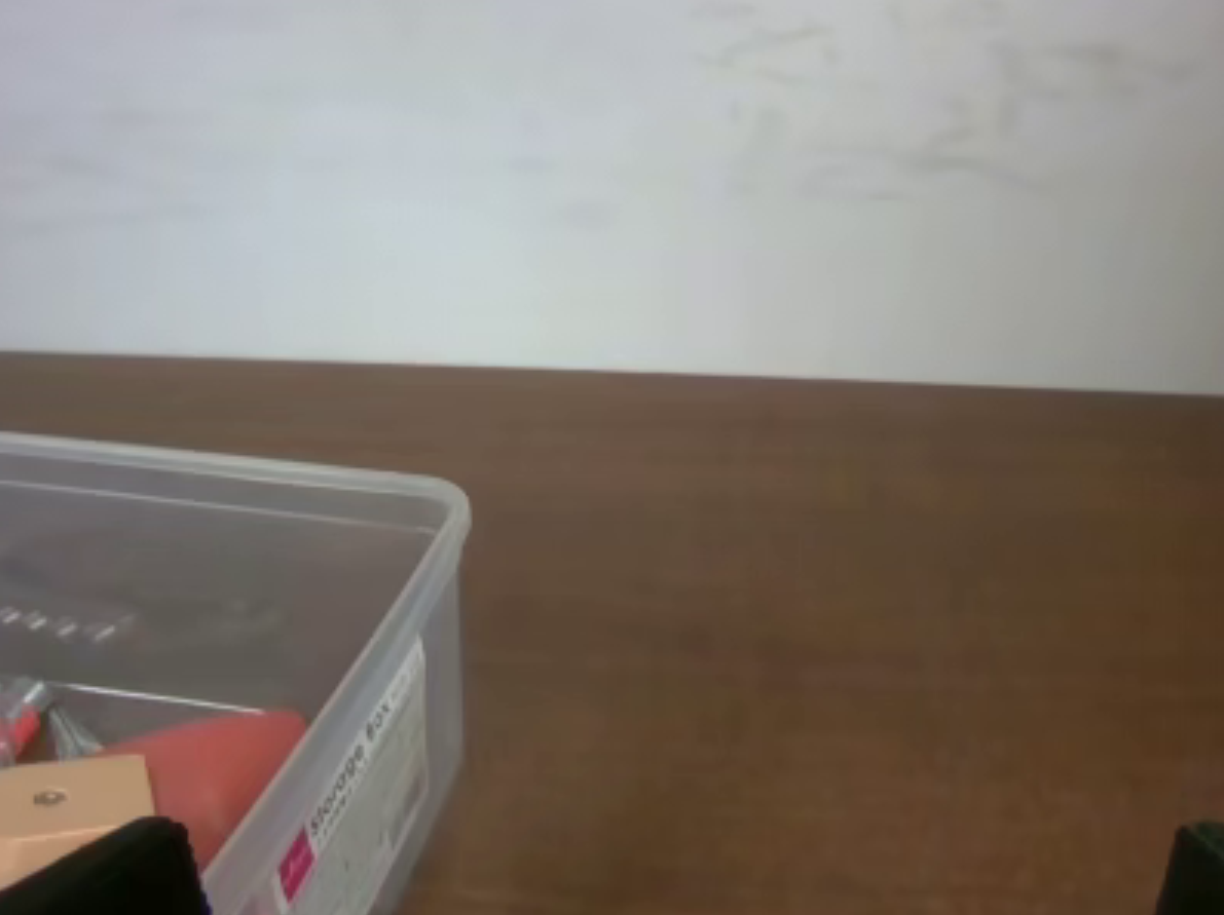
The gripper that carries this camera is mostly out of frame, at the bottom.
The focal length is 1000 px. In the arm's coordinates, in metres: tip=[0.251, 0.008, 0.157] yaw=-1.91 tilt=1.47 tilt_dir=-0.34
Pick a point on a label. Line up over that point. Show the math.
Label: pixel (343, 817)
Spot straight below the gripper: below the image
Gap right in the image ≈ -0.073 m
Gap up in the image ≈ 0.094 m
Image right, in the arm's axes = (cos(yaw), sin(yaw)) = (cos(-1.91), sin(-1.91)) = (-0.333, -0.943)
Image up, in the arm's axes = (-sin(yaw), cos(yaw)) = (0.943, -0.333)
Move = gap right × image right + gap up × image up = -0.073 × (-0.333, -0.943) + 0.094 × (0.943, -0.333) = (0.113, 0.038) m
Goal = tip + move = (0.251, 0.008) + (0.113, 0.038) = (0.364, 0.046) m
Distance to move = √(0.113² + 0.038²) = 0.119 m
Lined up already (within 0.02 m)? 0.119 ≥ 0.02, so no
